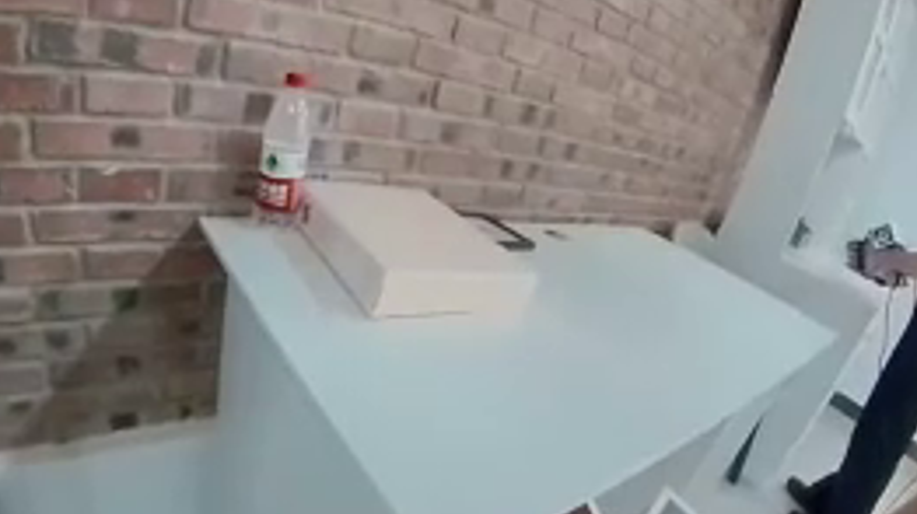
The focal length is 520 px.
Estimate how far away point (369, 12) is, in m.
0.749
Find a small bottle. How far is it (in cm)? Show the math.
Position in the image: (285, 162)
Endpoints: (276, 223), (295, 73)
Apparent size = √((295 − 276)² + (223 − 73)²) = 151 px
True size ≈ 21.2 cm
Depth = focal length × true size ÷ apparent size = 520 × 21.2 ÷ 151 = 73.0 cm
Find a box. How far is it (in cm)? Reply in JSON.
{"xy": [407, 257], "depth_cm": 62.6}
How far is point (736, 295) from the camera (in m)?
1.092
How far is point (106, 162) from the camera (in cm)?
64.0
